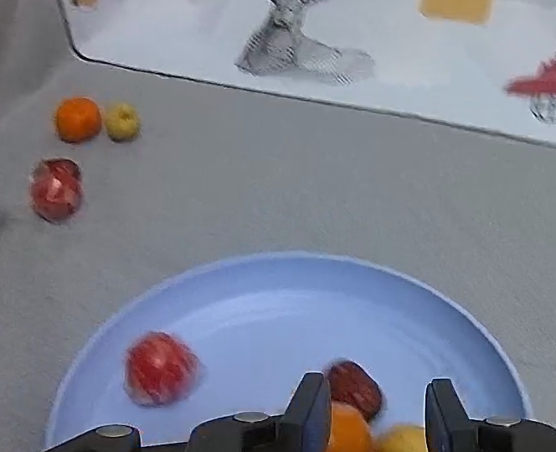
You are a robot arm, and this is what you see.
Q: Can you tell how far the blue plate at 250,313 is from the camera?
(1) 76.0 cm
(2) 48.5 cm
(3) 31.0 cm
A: (3) 31.0 cm
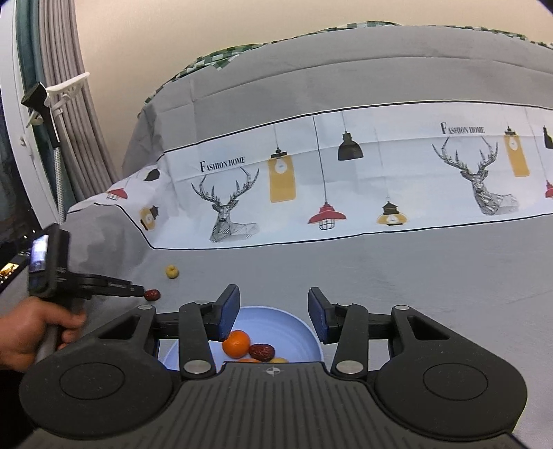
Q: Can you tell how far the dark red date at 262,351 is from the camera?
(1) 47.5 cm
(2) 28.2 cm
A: (2) 28.2 cm
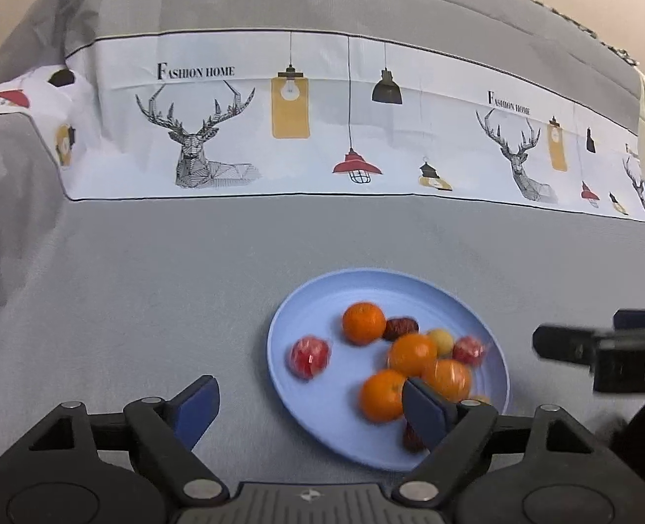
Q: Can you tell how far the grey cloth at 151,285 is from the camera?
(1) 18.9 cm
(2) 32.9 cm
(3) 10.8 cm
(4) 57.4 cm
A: (2) 32.9 cm
